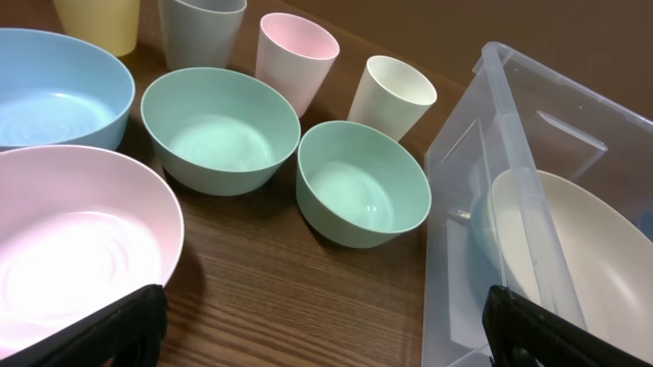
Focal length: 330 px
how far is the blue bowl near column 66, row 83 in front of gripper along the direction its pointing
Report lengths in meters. 0.206
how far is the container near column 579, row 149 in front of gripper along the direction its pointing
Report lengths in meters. 0.276
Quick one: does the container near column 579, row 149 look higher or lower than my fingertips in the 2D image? higher
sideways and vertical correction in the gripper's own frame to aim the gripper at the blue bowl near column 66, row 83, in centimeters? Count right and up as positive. -21.3, 2.9
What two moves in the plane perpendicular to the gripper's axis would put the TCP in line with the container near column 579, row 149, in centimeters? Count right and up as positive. 28.0, -5.4
